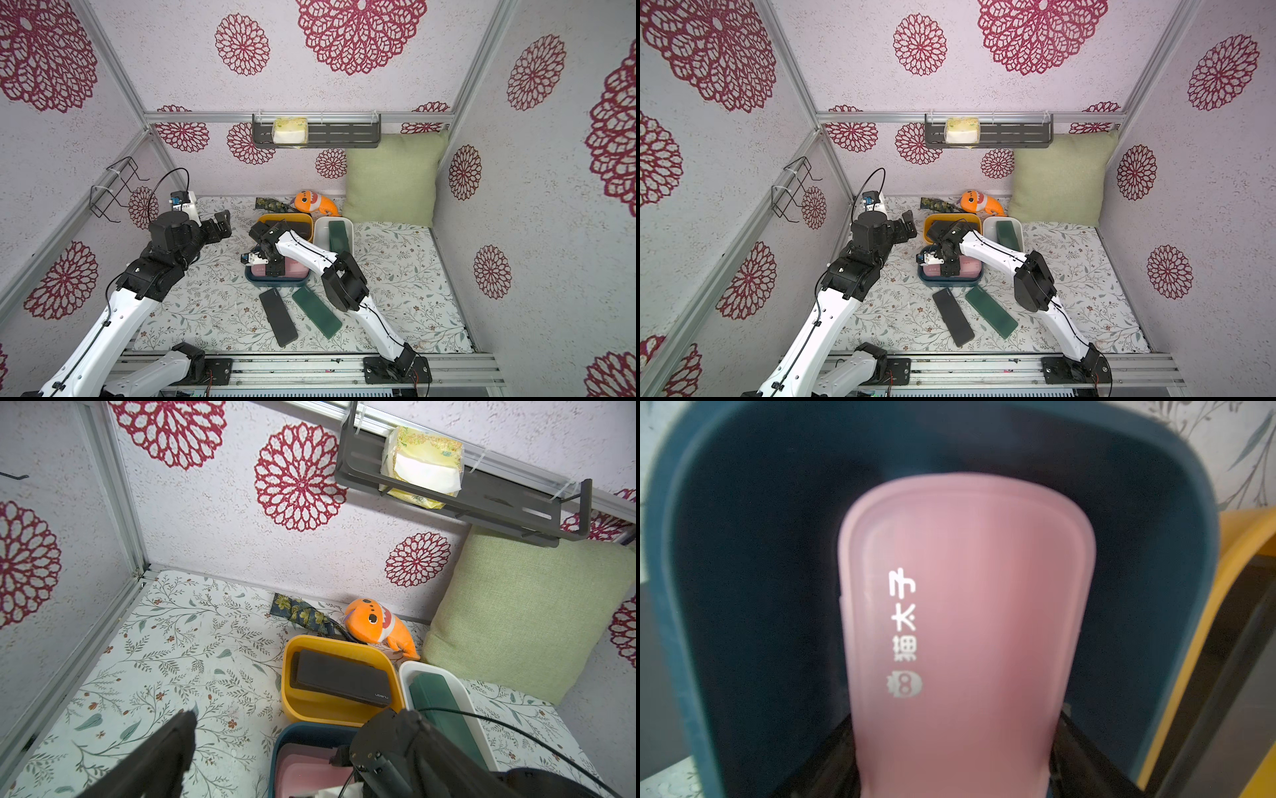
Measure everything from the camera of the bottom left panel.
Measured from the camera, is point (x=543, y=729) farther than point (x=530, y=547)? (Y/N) Y
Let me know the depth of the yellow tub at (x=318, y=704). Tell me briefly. Estimated at 443 mm.
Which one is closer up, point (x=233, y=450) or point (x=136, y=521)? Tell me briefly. That's point (x=233, y=450).
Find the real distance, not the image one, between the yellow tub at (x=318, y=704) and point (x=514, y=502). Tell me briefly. approx 531 mm
